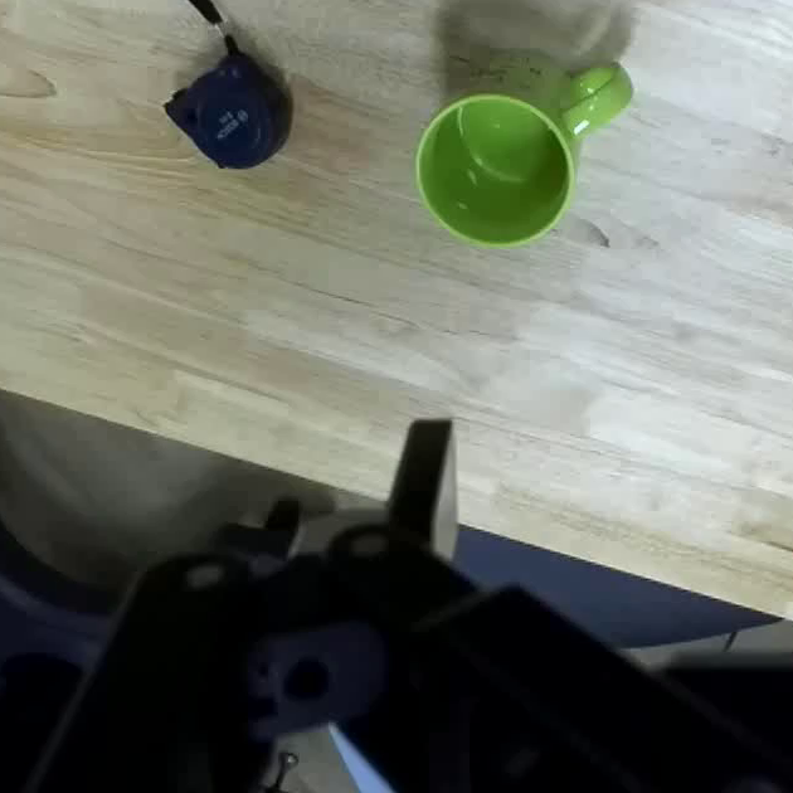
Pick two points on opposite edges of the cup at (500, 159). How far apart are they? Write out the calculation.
Real span ≈ 11.5 cm
Edge pixels: (457, 234), (557, 64)
Span in pixels = sqrt((557 - 457)^2 + (234 - 64)^2) = 197 px
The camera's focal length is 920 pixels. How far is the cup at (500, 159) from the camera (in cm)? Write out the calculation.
Distance from the camera = focal length * real span / span in pixels = 920 * 11.5 / 197 = 53.7 cm
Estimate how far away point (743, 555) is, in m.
0.734
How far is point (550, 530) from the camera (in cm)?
74.7
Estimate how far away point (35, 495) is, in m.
1.840
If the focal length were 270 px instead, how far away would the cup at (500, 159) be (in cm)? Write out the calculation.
Distance from the camera = focal length * real span / span in pixels = 270 * 11.5 / 197 = 15.8 cm
